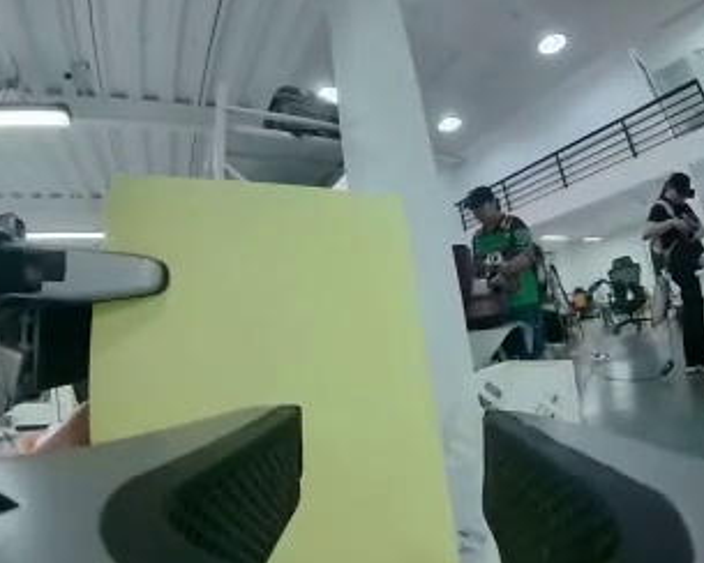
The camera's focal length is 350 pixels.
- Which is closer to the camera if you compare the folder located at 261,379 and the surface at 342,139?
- The folder located at 261,379 is closer.
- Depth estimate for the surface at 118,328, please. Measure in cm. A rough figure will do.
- Looks like 21 cm.
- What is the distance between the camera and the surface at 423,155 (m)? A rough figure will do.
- The depth is 1.14 m.
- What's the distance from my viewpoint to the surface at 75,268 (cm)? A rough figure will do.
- Close to 18 cm.
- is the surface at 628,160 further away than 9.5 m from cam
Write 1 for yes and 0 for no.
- 0
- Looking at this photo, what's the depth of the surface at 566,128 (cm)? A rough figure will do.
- About 576 cm.
